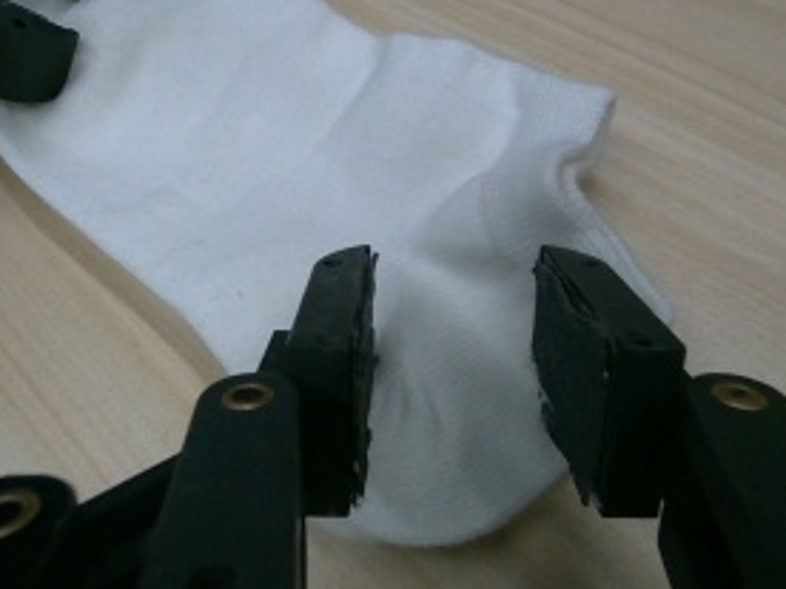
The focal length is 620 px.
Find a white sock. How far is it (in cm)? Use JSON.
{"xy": [257, 138], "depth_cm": 14.3}
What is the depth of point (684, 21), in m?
0.150
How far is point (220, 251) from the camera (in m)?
0.123
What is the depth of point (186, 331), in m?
0.121
